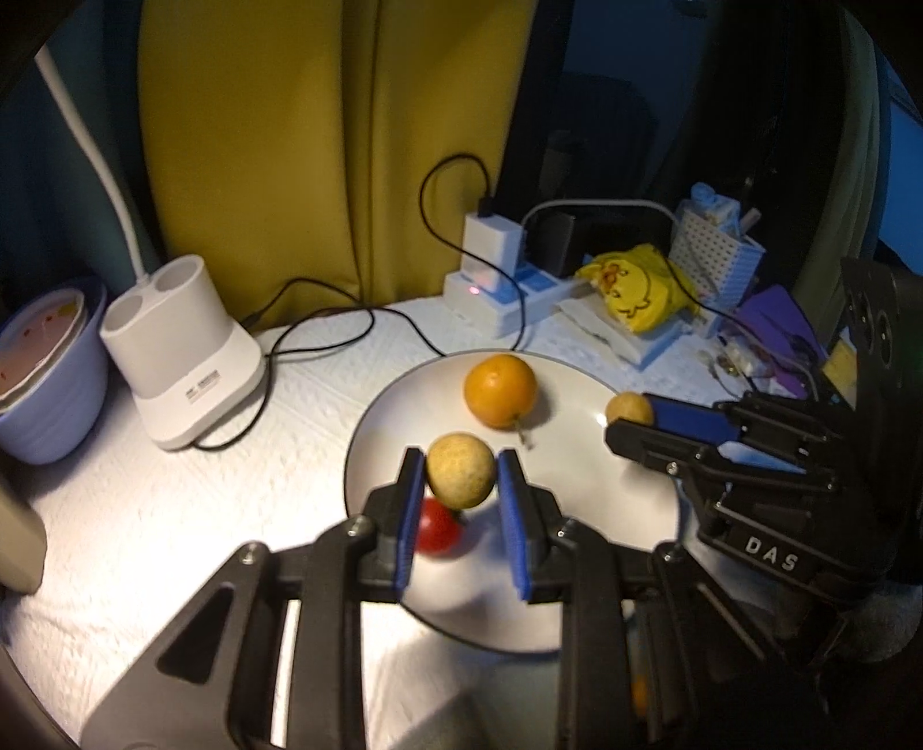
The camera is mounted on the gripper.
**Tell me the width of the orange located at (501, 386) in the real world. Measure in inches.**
1.6 inches wide.

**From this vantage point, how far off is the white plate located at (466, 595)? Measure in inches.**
Maybe 5.5 inches.

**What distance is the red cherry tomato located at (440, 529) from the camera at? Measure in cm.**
That's 14.2 centimetres.

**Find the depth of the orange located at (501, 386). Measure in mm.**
Close to 190 millimetres.

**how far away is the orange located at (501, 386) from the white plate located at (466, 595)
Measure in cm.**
That's roughly 10.9 centimetres.

